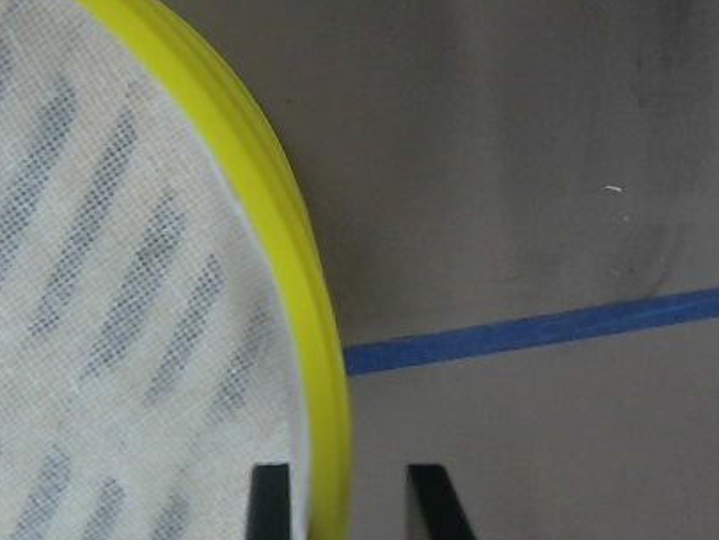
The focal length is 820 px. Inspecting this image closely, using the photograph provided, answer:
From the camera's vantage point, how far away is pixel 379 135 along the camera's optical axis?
24.8 centimetres

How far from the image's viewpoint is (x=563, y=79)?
250mm

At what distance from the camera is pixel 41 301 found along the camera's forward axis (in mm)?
159

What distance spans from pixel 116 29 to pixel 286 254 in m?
0.039

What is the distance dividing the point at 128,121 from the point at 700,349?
20.6cm

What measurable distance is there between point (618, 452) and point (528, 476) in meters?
0.031

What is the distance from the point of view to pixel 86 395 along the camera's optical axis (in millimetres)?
163

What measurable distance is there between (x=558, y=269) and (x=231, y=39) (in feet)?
0.406

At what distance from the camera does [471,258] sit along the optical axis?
0.261 metres

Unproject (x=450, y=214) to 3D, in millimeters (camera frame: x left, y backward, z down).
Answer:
(-28, -257, -17)

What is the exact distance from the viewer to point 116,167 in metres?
0.150

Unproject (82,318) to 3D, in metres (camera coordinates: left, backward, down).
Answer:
(0.055, -0.160, 0.010)

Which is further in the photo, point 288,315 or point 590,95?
point 590,95

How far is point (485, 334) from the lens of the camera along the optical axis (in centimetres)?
26.7

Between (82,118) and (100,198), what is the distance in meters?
0.016

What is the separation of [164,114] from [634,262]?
17.4 centimetres

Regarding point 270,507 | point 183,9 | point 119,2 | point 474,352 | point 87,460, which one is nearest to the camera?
point 119,2

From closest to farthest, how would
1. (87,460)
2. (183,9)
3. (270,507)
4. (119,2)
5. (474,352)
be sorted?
(119,2), (270,507), (87,460), (183,9), (474,352)

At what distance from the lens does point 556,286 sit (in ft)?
0.872

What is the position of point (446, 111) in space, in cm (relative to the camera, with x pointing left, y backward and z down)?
(-2.6, -24.9, -4.8)

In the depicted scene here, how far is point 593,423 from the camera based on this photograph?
10.97 inches

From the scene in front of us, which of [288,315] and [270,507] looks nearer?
[288,315]

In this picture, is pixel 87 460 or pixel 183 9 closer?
pixel 87 460
